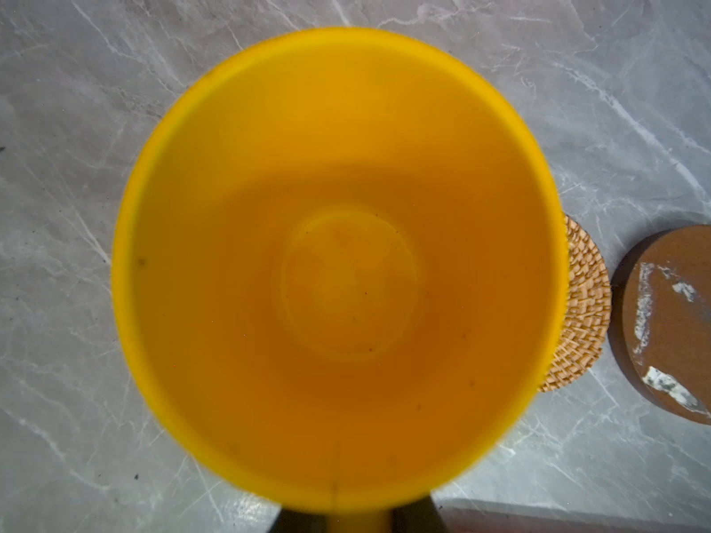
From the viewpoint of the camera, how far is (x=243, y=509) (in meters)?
0.171

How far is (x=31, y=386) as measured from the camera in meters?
0.172

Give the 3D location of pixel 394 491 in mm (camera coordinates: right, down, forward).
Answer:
(8, 43, 62)

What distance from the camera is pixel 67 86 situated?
0.183 metres

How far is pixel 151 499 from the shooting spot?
0.558ft

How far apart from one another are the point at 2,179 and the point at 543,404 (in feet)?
1.136

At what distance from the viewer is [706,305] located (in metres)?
0.174

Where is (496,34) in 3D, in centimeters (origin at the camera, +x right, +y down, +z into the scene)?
(9.3, -14.4, 19.5)

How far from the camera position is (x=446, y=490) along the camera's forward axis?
0.174 metres

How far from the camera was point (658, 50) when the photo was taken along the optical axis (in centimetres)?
19.7

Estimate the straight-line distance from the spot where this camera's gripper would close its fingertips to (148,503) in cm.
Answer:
15.7

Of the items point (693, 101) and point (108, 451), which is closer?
point (108, 451)

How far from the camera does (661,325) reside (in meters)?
0.172

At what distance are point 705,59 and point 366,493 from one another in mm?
322

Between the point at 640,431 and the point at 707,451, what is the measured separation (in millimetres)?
42

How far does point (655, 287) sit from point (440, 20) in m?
0.203

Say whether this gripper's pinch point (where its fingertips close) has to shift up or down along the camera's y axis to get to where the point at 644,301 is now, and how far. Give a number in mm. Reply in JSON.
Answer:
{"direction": "up", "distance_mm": 30}

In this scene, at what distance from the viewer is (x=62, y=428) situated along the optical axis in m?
0.171

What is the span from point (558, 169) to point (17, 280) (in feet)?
1.093

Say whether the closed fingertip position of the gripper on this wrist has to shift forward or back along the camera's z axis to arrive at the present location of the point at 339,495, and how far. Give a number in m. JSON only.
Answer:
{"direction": "back", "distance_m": 0.032}

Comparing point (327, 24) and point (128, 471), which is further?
point (327, 24)

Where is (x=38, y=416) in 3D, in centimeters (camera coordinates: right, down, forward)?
(-17.8, 7.9, 17.1)

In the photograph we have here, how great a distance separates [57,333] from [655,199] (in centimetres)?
37.3

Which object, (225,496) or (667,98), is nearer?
(225,496)

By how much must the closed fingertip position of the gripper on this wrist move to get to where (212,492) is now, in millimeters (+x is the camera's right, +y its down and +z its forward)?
(-80, 70, 76)
